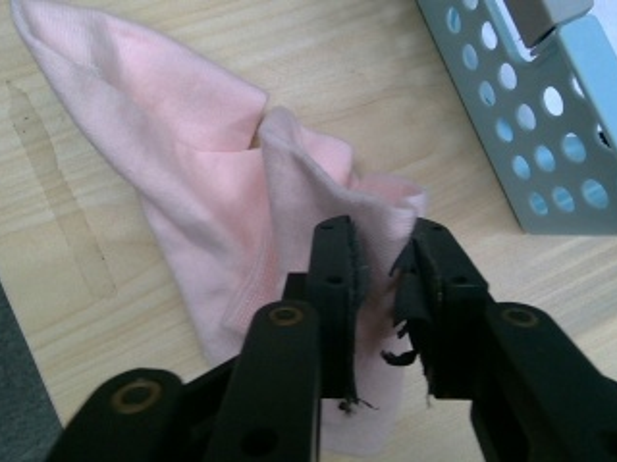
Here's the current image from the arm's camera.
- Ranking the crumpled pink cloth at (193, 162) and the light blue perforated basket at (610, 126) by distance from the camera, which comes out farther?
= crumpled pink cloth
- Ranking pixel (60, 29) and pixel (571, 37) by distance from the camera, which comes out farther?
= pixel (60, 29)
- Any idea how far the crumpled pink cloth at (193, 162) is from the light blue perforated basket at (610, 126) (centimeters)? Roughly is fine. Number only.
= 13
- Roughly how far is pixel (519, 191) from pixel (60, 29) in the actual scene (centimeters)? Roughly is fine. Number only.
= 17
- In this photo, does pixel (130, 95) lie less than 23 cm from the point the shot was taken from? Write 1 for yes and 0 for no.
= 1
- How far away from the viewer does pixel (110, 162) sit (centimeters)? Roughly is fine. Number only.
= 14
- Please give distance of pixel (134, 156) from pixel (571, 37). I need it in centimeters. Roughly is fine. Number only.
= 13
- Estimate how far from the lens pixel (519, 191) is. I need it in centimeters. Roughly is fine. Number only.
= 16
